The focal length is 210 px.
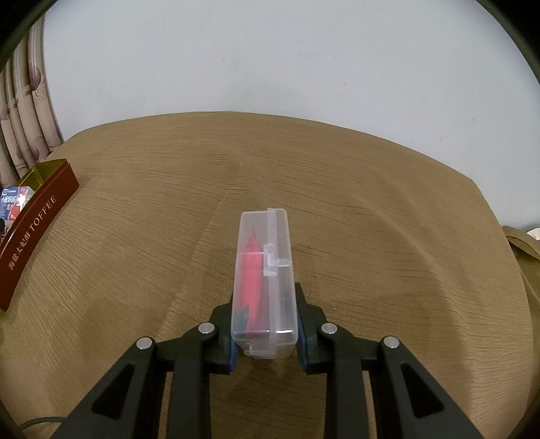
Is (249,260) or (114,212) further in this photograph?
(114,212)

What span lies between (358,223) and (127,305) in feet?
0.656

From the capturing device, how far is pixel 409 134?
0.346 meters

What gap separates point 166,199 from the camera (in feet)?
0.601

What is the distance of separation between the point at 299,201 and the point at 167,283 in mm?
132

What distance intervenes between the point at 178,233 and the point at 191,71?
0.412 m

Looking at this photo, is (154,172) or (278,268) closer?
(278,268)

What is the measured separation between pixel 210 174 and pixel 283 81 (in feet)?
0.943

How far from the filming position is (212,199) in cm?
18.3

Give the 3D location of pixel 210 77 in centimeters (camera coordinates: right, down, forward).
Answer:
(-13.0, -32.1, 35.2)

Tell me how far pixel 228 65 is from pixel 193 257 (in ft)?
1.342

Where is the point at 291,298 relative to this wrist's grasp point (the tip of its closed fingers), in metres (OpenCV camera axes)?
(0.007, -0.007, -0.049)

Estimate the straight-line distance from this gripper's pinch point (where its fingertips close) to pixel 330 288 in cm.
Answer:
4.1

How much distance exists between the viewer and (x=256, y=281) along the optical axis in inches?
3.36

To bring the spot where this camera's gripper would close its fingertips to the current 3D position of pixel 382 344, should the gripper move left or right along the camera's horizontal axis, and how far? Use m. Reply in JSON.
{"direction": "right", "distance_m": 0.041}

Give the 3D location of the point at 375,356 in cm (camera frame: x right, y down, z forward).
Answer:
(3.9, 4.9, 5.9)

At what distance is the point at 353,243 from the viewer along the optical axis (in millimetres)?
160

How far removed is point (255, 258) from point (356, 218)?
12.0cm

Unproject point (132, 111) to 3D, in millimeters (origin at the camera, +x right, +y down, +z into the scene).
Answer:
(-383, -318, 414)

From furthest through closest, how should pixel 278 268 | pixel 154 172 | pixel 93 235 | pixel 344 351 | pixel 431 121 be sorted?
pixel 431 121 → pixel 154 172 → pixel 93 235 → pixel 278 268 → pixel 344 351

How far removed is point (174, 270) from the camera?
136mm

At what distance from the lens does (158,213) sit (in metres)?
0.171

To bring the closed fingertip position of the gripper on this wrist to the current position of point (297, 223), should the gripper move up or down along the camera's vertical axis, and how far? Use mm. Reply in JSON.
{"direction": "up", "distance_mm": 38}

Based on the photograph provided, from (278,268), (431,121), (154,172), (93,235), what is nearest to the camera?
(278,268)

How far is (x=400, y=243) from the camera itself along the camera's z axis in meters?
0.159

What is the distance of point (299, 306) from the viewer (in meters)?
0.089

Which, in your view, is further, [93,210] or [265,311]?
[93,210]
